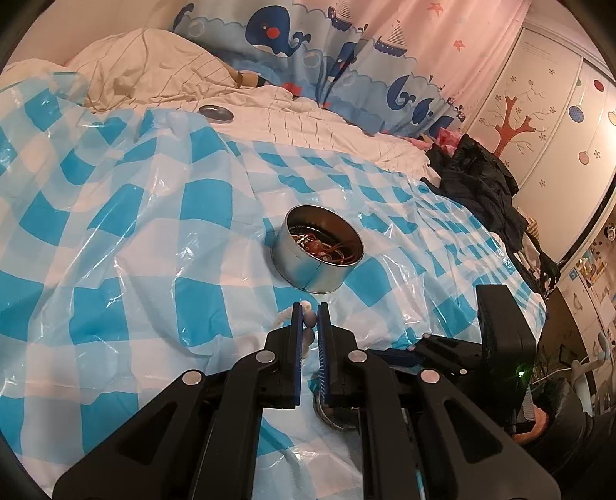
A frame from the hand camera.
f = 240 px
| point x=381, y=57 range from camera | 0.769m |
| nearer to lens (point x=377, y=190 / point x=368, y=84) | point x=377, y=190 |
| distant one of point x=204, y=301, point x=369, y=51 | point x=369, y=51 |
